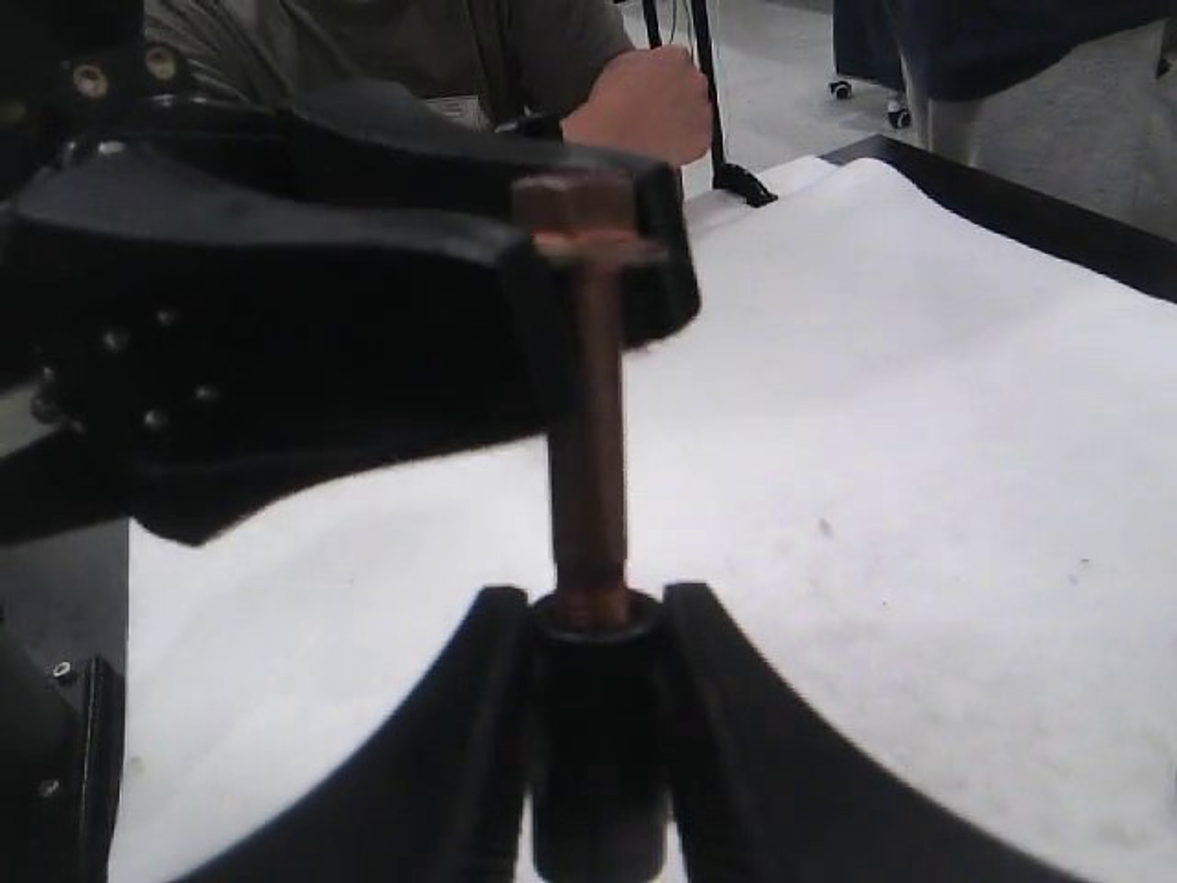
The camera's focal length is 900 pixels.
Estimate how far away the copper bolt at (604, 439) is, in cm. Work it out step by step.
Real size ≈ 5.3 cm
Endpoints: (576, 176), (624, 624)
Size in the image = √((624 - 576)² + (624 - 176)²) = 451 px
Distance from the camera = focal length × real size / size in the image = 900 × 5.3 / 451 = 10.6 cm
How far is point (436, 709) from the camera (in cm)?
8.6
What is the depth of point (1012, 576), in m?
0.388
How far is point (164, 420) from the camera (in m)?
0.123
